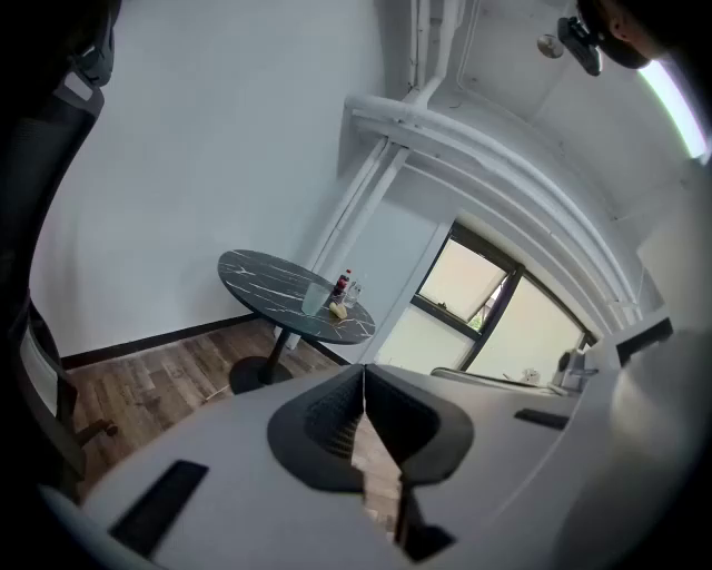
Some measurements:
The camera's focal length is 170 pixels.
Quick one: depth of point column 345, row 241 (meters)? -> 1.23 meters
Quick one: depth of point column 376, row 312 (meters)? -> 1.41 meters
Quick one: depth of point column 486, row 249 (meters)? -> 1.41 meters
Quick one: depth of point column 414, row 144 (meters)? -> 1.02 meters
